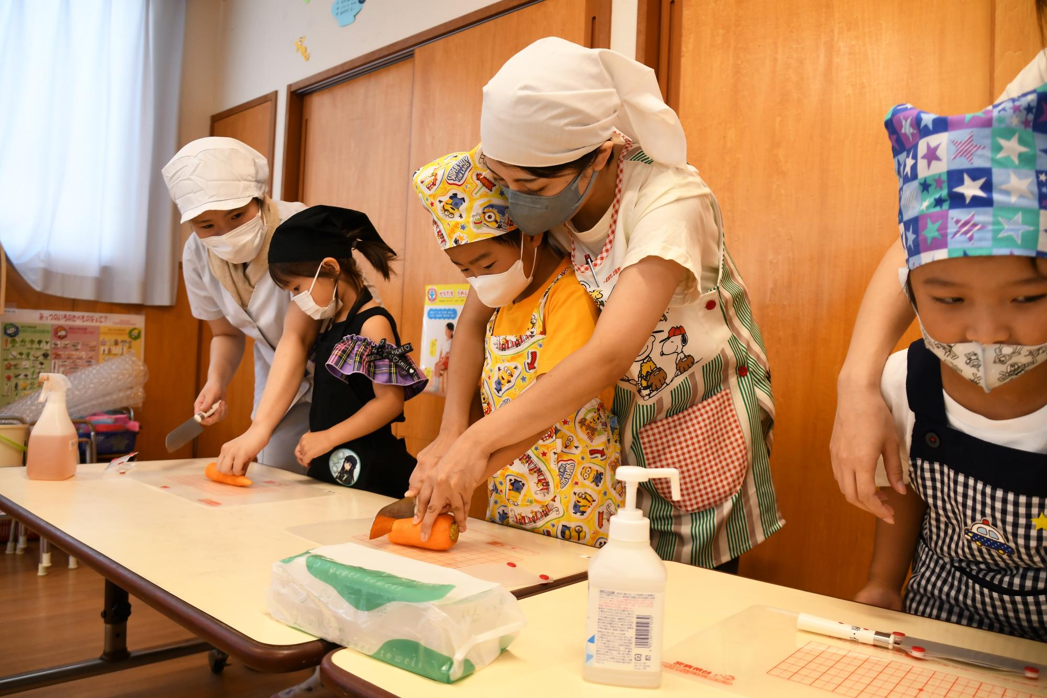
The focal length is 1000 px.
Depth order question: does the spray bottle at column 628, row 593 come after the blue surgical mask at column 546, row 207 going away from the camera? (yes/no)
No
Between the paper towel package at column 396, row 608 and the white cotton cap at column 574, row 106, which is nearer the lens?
The paper towel package sits closer.
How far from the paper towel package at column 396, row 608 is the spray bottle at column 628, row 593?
Close to 0.22 meters.
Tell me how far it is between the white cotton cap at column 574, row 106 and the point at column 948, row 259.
The distance is about 0.57 meters.
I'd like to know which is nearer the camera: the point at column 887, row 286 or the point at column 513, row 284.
The point at column 887, row 286 is the nearer one.
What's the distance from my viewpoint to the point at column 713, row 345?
I'd say 1.45 meters.
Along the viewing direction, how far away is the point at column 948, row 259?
0.96 meters.
